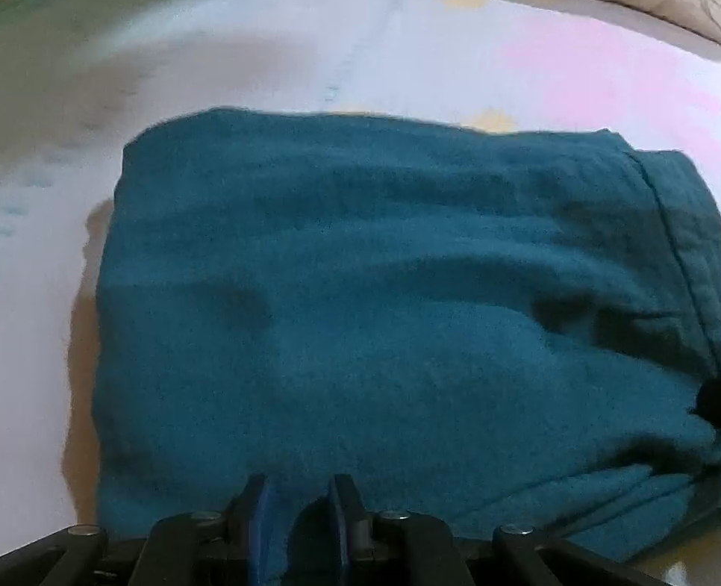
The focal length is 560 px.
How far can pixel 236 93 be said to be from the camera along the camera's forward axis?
0.375 m

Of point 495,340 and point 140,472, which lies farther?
point 495,340

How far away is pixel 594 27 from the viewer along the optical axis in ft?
1.764

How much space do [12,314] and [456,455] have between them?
20.1 centimetres

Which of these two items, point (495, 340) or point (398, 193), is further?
point (398, 193)

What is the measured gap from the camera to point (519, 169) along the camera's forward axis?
0.712 feet

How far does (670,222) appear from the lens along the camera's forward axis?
0.207 m

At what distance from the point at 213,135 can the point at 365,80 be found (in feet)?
0.647

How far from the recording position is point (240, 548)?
91mm

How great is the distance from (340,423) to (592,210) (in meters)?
0.134

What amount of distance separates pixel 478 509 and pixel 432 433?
0.082ft

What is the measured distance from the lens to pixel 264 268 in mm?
179

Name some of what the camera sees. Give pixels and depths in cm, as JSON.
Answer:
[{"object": "teal pants", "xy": [380, 313], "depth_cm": 17.3}]

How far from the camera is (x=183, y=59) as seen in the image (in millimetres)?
431

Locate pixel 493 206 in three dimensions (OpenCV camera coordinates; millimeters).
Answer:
(51, -34, 209)

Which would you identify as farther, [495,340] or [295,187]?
[295,187]

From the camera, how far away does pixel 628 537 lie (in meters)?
0.140

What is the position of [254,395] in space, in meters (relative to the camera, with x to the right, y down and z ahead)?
(-0.030, 0.028, 0.152)
